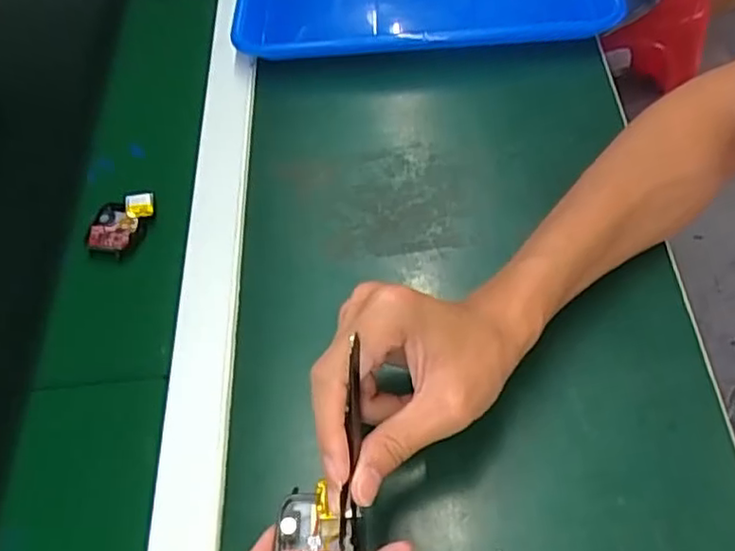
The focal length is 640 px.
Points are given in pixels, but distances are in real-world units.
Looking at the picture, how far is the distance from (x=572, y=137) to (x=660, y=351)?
0.182 metres

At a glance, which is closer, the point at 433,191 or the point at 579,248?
the point at 579,248

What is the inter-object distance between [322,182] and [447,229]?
0.103 metres

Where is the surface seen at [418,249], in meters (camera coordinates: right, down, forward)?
(0.036, -0.018, 0.451)

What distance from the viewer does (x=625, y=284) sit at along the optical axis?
15.98 inches

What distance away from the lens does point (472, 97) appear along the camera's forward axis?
540mm

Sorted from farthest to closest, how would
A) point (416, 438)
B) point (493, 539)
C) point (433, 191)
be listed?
point (433, 191) > point (493, 539) > point (416, 438)

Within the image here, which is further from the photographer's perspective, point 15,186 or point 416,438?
point 15,186

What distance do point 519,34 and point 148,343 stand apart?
1.251 feet

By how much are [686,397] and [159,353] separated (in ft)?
1.110

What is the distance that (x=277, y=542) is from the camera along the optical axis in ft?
1.051

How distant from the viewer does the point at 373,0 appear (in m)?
0.592

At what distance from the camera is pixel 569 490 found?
357mm

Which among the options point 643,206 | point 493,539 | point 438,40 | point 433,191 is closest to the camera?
point 493,539

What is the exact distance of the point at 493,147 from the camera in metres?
0.489

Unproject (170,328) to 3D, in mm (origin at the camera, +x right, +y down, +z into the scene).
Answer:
(-136, 37, 451)

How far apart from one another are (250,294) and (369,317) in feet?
0.543

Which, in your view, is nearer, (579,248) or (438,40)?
(579,248)

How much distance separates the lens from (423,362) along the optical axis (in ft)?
1.020

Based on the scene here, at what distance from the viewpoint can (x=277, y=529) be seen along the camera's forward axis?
12.71 inches

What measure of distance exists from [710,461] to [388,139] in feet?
1.040

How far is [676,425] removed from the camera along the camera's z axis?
14.39 inches

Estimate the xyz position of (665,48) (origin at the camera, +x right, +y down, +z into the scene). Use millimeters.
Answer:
(507, -387, 1062)
